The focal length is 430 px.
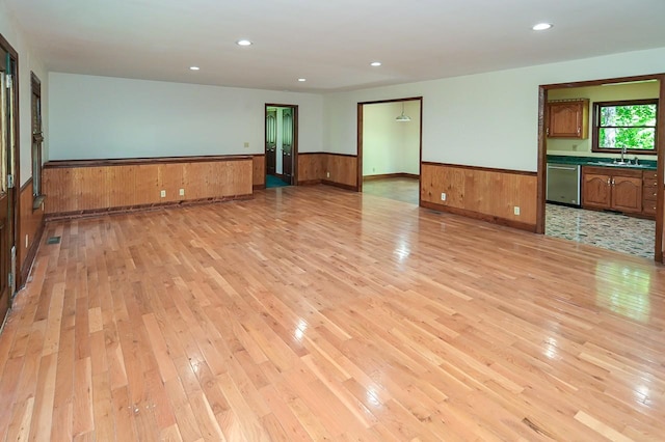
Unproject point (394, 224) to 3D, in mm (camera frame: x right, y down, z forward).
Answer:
(937, 55, 6465)

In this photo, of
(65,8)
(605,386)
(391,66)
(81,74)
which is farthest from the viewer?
(81,74)

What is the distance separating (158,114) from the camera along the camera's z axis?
841cm

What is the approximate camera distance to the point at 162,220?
659cm

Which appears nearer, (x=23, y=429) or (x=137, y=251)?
(x=23, y=429)

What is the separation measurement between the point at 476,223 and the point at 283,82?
448cm

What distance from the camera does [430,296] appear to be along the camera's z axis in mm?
3594

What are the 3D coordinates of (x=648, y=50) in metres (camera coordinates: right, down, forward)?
(3.46, -1.87, 4.67)

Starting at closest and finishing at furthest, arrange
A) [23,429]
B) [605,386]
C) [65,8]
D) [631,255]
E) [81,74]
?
1. [23,429]
2. [605,386]
3. [65,8]
4. [631,255]
5. [81,74]

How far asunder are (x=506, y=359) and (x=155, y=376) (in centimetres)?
205

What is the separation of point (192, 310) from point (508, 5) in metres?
3.36

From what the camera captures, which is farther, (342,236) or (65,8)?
(342,236)

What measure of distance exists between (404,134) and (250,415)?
11.6 metres

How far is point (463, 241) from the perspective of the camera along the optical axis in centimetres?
550

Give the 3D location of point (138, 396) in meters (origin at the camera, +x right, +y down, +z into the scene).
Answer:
(-0.99, 0.90, 2.18)

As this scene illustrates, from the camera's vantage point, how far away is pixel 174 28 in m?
4.07

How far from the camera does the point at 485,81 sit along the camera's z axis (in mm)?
6566

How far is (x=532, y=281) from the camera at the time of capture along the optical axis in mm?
3967

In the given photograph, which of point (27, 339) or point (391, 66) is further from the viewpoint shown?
point (391, 66)

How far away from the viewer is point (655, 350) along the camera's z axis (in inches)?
106

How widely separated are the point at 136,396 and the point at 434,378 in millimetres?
1582

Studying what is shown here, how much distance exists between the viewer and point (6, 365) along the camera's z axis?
2451 millimetres

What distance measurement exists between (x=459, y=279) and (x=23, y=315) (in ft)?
11.7
